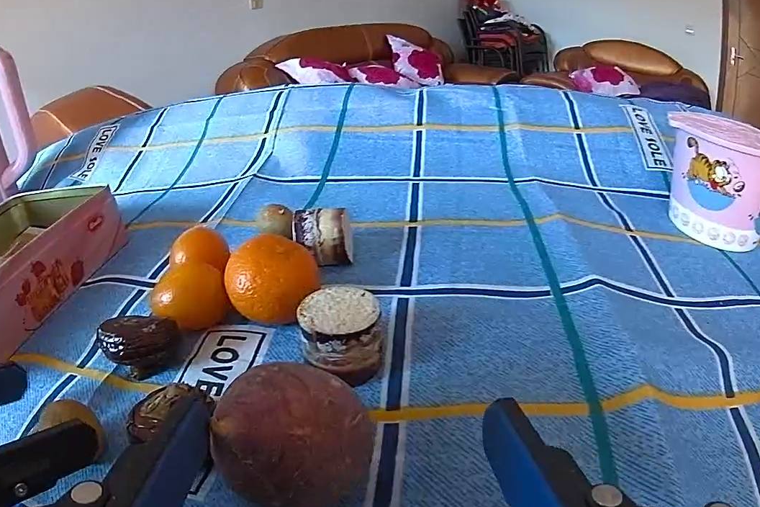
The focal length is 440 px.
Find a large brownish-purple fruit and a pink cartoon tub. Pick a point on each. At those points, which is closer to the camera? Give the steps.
Large brownish-purple fruit: at (292, 434), depth: about 10.9 cm
Pink cartoon tub: at (707, 209), depth: about 23.1 cm
Depths: 10.9 < 23.1
Answer: large brownish-purple fruit
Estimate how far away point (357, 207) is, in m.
0.319
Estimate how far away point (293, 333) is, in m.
0.210
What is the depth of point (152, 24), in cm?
200.1
